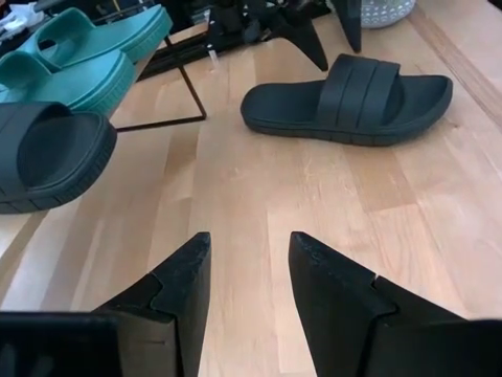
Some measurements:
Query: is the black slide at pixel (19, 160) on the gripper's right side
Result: No.
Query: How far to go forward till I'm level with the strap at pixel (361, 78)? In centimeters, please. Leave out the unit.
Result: 28.3
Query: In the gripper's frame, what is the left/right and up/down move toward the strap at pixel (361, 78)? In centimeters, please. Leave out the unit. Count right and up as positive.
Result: [14.6, 4.7]
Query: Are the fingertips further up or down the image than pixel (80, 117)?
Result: Down.
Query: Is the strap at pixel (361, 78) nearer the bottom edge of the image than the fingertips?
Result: No.
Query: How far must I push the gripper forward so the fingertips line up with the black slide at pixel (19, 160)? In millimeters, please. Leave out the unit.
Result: 125
